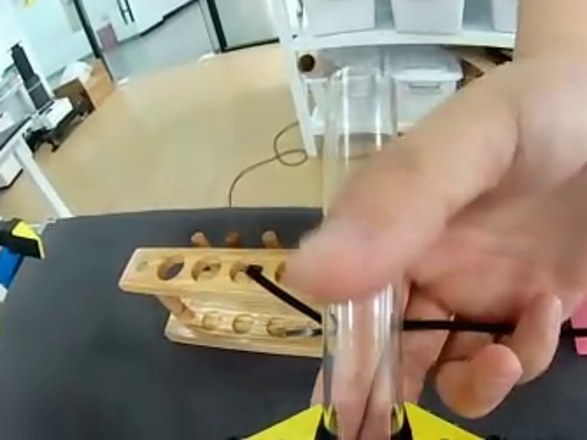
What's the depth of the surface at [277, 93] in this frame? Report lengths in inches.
91 inches.

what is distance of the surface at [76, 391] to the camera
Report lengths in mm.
294 millimetres.

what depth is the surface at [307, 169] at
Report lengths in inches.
67 inches.

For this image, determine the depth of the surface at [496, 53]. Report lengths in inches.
51 inches.

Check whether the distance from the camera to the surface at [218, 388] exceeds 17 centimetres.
Yep.

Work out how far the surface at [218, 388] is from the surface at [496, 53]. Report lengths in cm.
160 centimetres.

